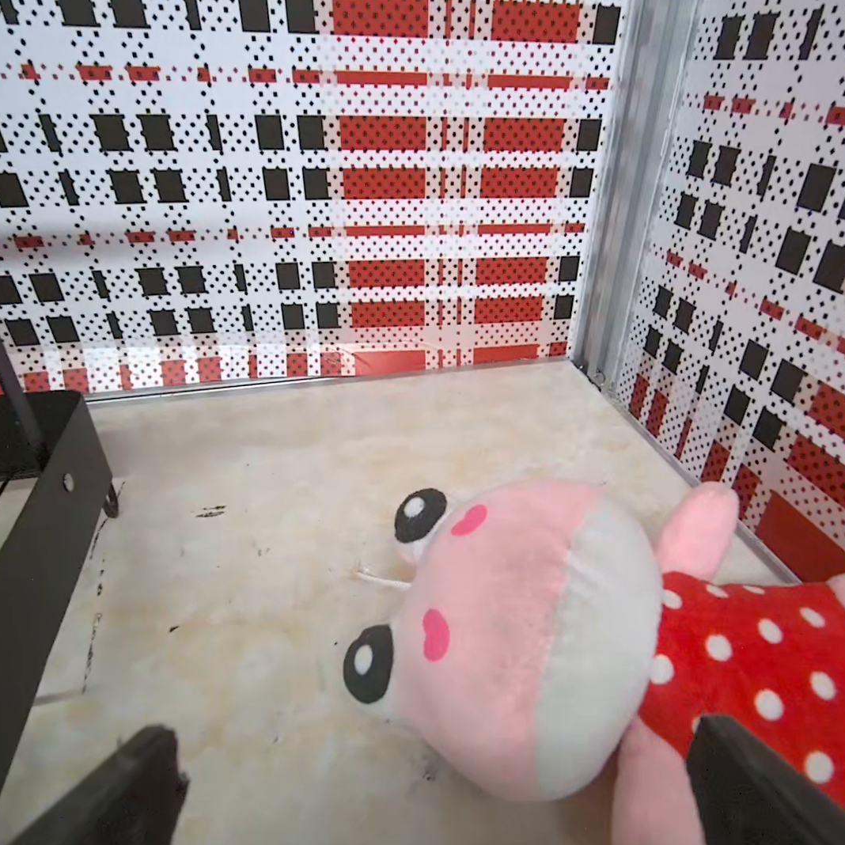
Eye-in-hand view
(1) distance from camera to the red dotted dress at x=774, y=667? [inches] Round it. Tell me briefly.
Solution: Its depth is about 7 inches.
(2) lateral delta fingertips to the red dotted dress at x=774, y=667
[inches] Round it. Tell me briefly.
Solution: Approximately 4 inches to the right.
